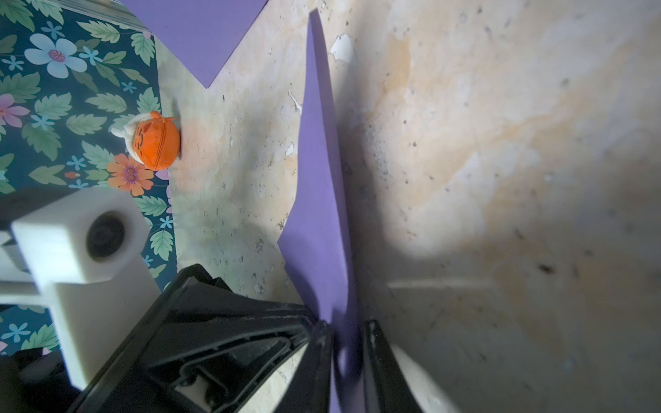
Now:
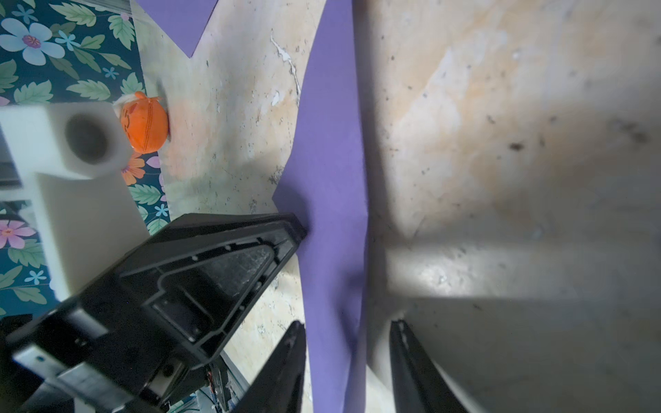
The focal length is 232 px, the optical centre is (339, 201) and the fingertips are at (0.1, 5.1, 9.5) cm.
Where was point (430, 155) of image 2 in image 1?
[450, 250]
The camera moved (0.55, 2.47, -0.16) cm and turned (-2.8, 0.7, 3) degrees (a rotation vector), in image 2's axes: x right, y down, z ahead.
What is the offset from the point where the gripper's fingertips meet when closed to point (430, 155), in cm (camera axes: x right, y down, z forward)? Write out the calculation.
Same point in image 1: (450, 250)
Lens distortion: small, but non-square pixels can throw off triangulation
Depth ≈ 8.1 cm
Right of the camera = (x - centre x) * depth / focal length = (430 - 339) * 8.1 / 232 = 3.2 cm
Down from the camera = (y - centre y) * depth / focal length = (155 - 201) * 8.1 / 232 = -1.6 cm
Offset = (right, down, depth) - fingertips = (3.2, -1.6, 8.1) - (0.1, 5.1, 9.5) = (3.1, -6.7, -1.4) cm
Between the fingers? no
